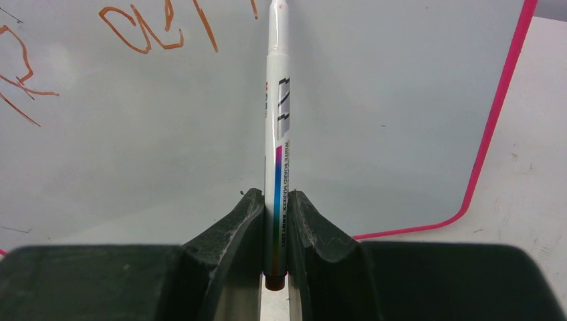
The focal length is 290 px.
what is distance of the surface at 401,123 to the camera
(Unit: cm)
18.0 cm
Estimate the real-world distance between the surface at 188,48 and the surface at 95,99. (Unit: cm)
6.6 cm
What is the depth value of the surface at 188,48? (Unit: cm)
14.6 cm
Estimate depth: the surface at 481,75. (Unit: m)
0.160 m
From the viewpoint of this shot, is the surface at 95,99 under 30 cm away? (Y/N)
Y
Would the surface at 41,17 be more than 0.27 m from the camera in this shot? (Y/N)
N
